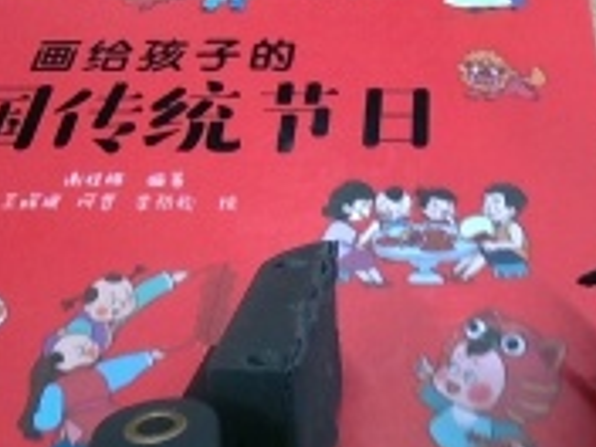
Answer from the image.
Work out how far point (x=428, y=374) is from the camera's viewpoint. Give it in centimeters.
Estimated at 11 cm.
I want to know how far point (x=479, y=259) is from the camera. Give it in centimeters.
I'd say 12 cm.
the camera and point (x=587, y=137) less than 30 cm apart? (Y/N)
Y
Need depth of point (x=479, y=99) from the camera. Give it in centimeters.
Depth: 14 cm.
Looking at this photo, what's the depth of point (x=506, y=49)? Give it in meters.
Maybe 0.15 m.
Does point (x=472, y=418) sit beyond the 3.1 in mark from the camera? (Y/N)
Y
